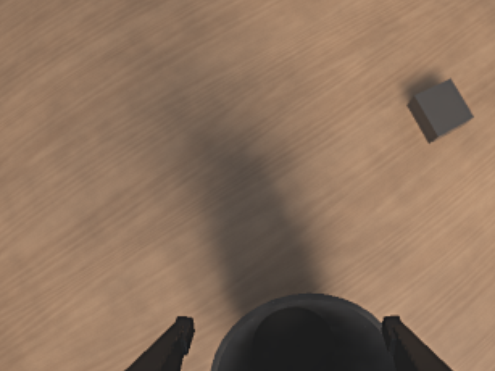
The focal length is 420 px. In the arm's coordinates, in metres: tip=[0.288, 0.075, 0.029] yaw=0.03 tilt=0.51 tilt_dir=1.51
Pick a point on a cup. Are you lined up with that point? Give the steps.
Cup: pixel (303, 358)
Spot straight below the gripper: (280, 307)
Gap right in the picture: about 0.017 m
Gap up in the picture: about -0.042 m
Picture right, in the arm's axes = (cos(yaw), sin(yaw)) = (cos(0.03), sin(0.03)) = (1.000, 0.030)
Picture up, in the arm's axes = (-sin(yaw), cos(yaw)) = (-0.030, 1.000)
Move = gap right * picture right + gap up * picture up = 0.017 * (1.000, 0.030) + (-0.042) * (-0.030, 1.000) = (0.018, -0.041) m
New position = tip + move = (0.288, 0.075) + (0.018, -0.041) = (0.306, 0.034) m
Length of the move = sqrt(0.018^2 + (-0.041)^2) = 0.045 m
Lined up (within 0.02 m)? 0.045 >= 0.02, so no
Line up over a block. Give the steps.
Block: pixel (439, 110)
Spot straight below the gripper: (280, 307)
Gap right in the picture: about 0.121 m
Gap up in the picture: about 0.135 m
Picture right, in the arm's axes = (cos(yaw), sin(yaw)) = (cos(0.03), sin(0.03)) = (1.000, 0.030)
Picture up, in the arm's axes = (-sin(yaw), cos(yaw)) = (-0.030, 1.000)
Move = gap right * picture right + gap up * picture up = 0.121 * (1.000, 0.030) + 0.135 * (-0.030, 1.000) = (0.117, 0.139) m
New position = tip + move = (0.288, 0.075) + (0.117, 0.139) = (0.405, 0.214) m
Length of the move = sqrt(0.117^2 + 0.139^2) = 0.182 m
Lined up to begin with (within 0.02 m)? 0.182 >= 0.02, so no
